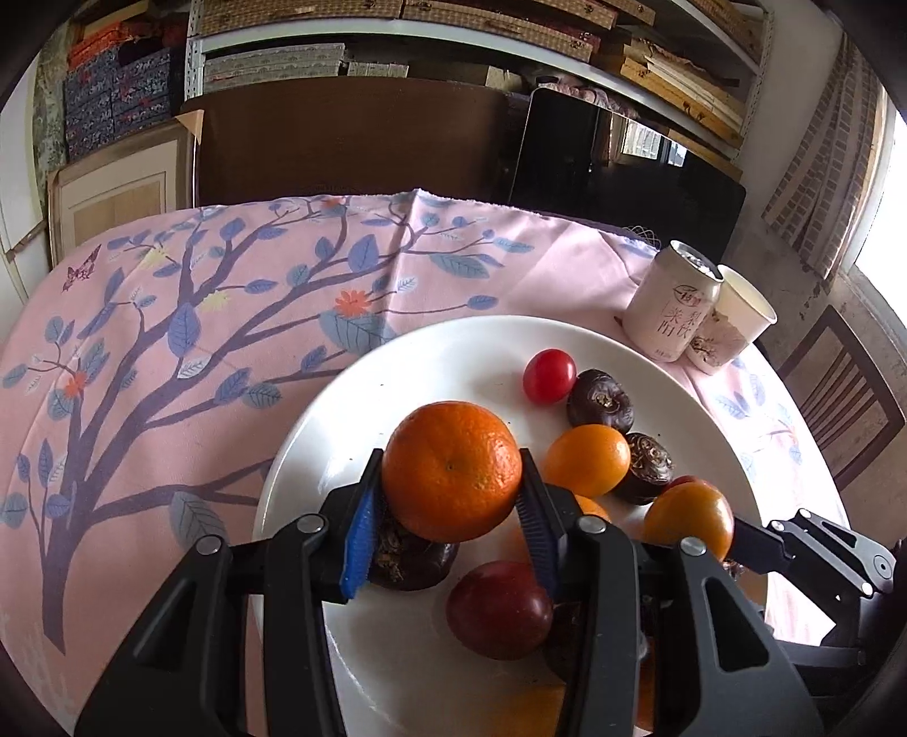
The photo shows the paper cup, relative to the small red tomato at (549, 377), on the right.
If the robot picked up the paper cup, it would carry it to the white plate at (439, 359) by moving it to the left in the frame.
